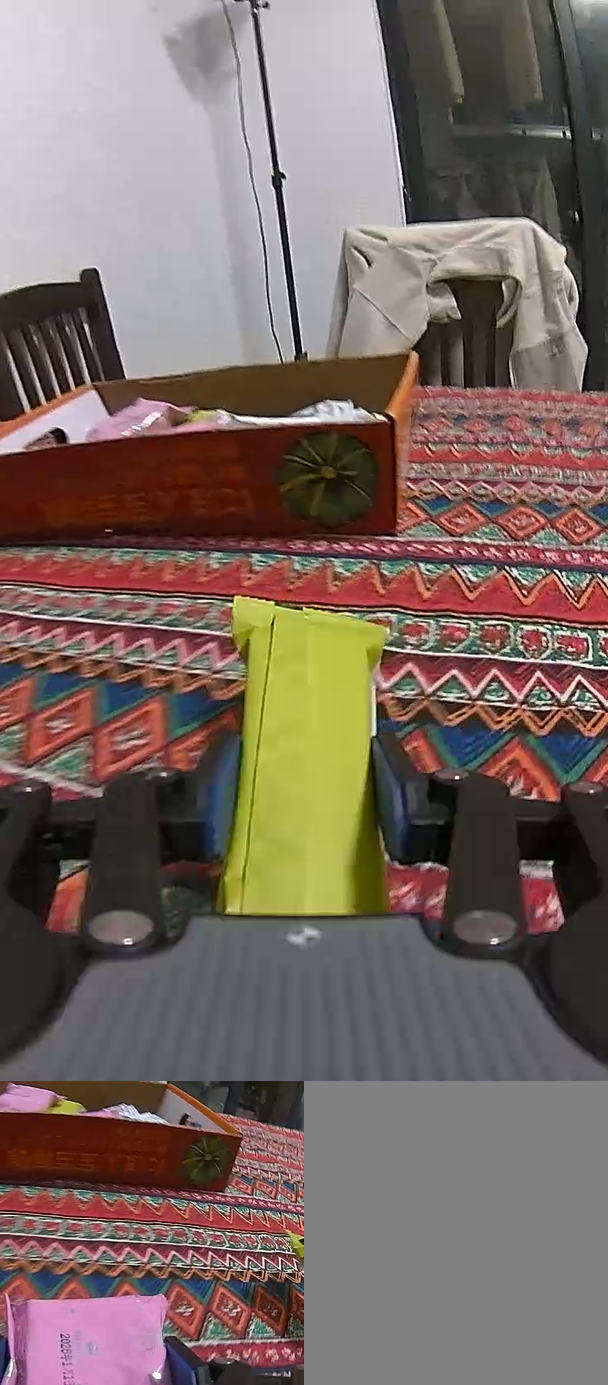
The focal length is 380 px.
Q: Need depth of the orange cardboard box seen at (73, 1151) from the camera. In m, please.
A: 0.335 m.
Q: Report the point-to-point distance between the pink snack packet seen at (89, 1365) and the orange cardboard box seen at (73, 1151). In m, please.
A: 0.247 m.
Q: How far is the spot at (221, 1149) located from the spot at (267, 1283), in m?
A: 0.155 m.
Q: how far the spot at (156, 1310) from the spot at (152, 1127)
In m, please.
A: 0.235 m.
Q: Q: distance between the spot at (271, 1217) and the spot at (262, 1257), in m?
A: 0.088 m.
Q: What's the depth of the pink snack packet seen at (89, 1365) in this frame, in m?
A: 0.124 m.
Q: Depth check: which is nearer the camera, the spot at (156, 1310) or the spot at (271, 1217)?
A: The spot at (156, 1310).
